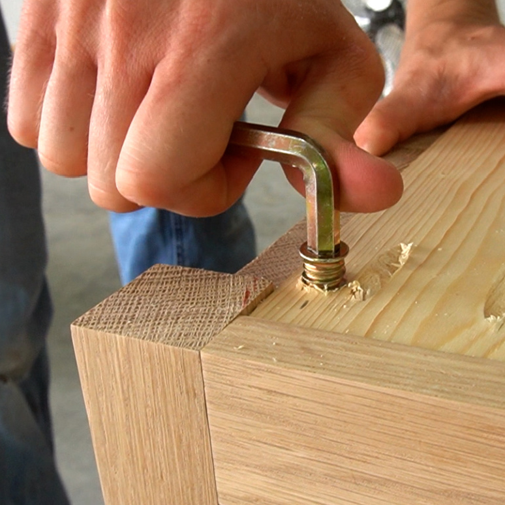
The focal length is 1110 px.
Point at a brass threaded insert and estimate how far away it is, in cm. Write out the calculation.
Pixel: (324, 267)
Endpoints: (303, 269), (345, 267)
Span in pixels = √((345 − 303)² + (269 − 267)²) = 42 px
Actual span ≈ 1.2 cm
Depth = focal length × actual span / span in pixels = 1110 × 1.2 / 42 = 31.7 cm
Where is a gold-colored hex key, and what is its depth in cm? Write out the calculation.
Pixel: (317, 198)
Endpoints: (273, 128), (342, 284)
Span in pixels = √((342 − 273)² + (284 − 128)²) = 171 px
Actual span ≈ 4.7 cm
Depth = focal length × actual span / span in pixels = 1110 × 4.7 / 171 = 30.5 cm
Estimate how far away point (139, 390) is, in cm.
28.8
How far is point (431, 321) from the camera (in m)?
0.298
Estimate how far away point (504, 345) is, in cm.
28.8
